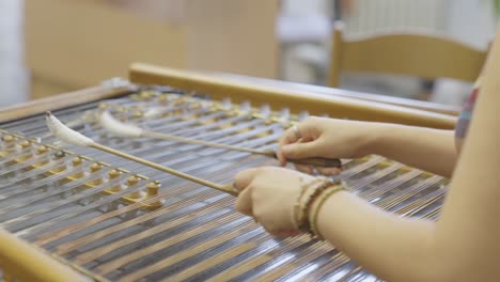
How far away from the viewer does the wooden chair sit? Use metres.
2.46 m.
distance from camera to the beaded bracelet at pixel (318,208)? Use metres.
1.28 m.
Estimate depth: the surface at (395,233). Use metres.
1.22 m.
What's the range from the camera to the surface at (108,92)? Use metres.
1.93 m.
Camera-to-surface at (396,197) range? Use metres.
1.53 m.
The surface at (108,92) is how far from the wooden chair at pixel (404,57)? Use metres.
0.83 m.
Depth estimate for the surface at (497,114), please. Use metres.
1.17 m.
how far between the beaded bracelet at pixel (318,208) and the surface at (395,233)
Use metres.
0.10 m.
